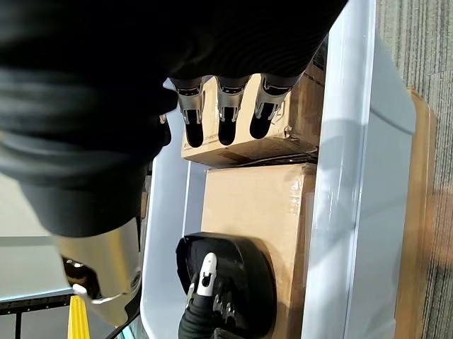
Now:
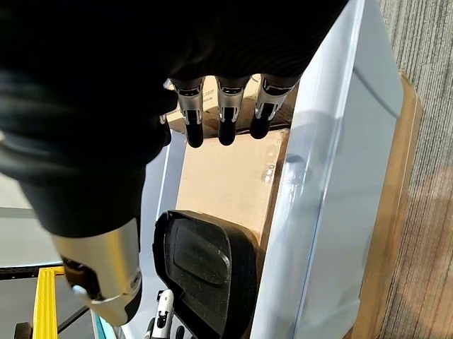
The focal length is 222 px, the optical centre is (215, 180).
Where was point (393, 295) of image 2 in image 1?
[429, 309]
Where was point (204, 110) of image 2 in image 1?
[223, 146]
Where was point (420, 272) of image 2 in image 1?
out of view
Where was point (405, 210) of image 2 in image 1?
[432, 220]
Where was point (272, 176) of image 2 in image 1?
[299, 206]
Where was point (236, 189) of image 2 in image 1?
[261, 219]
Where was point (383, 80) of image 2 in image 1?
[395, 104]
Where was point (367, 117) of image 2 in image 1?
[383, 143]
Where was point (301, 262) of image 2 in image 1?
[341, 303]
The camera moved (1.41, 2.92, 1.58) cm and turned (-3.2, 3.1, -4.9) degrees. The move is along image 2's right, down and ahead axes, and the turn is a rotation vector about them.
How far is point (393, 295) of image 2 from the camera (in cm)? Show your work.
Match in image 1: (429, 309)
Lens distortion: small
With the camera's turn undone = (429, 309) rotated by (3.2, -3.1, 4.9) degrees = (391, 303)
Shift in y = 303 - 295 = 8 px, too small to triangulate
Depth ~ 44.9 cm
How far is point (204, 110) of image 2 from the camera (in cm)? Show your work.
Match in image 1: (223, 146)
Lens distortion: small
With the camera's turn undone = (223, 146) rotated by (3.2, -3.1, 4.9) degrees = (214, 134)
Shift in y = 134 - 110 = 24 px
Pixels from centre = 134 - 180 = -46 px
Depth = (focal length * move down - pixels from centre * move ahead) / shift = (222 * 2.92 - (-46) * 1.58) / 24 = (648.24 - (-72.68)) / 24 = 720.92 / 24 = 30.0 cm
